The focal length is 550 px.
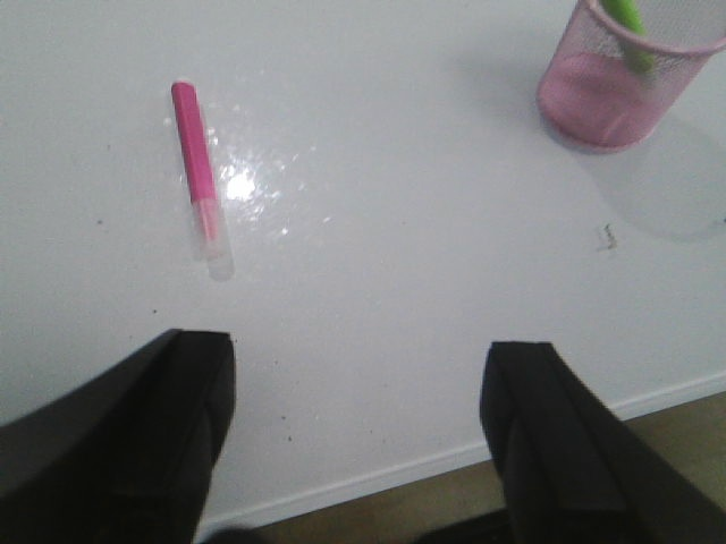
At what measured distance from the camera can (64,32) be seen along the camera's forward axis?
40.6 centimetres

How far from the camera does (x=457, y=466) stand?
29.5 cm

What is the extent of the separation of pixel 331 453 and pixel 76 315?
166 millimetres

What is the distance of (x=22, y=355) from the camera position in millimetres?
314

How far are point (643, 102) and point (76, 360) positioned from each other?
354 millimetres

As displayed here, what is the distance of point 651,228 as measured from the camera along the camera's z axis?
0.35 meters

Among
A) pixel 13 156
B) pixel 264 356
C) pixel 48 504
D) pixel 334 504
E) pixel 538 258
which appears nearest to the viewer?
pixel 48 504

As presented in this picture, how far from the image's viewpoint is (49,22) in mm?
410

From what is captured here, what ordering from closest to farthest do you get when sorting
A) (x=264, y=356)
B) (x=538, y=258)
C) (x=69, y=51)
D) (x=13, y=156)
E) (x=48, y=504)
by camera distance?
(x=48, y=504), (x=264, y=356), (x=538, y=258), (x=13, y=156), (x=69, y=51)

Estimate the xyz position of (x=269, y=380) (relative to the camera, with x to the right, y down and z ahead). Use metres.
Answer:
(-0.053, 0.074, 0.311)

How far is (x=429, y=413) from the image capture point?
0.30 metres

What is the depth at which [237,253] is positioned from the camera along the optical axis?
0.34 metres

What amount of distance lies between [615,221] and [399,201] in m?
0.14

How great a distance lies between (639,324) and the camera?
12.82 inches

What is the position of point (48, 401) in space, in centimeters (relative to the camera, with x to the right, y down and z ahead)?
(-17.1, 8.4, 30.4)

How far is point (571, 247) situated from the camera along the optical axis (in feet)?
1.13

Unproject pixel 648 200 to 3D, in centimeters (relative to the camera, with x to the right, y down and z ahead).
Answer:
(18.1, -3.0, 35.8)

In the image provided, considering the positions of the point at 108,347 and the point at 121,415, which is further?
the point at 108,347

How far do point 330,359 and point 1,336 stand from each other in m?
0.19

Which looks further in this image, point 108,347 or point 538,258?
point 538,258

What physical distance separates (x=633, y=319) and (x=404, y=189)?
0.513 ft

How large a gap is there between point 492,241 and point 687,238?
0.396ft

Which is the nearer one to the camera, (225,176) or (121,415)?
(121,415)
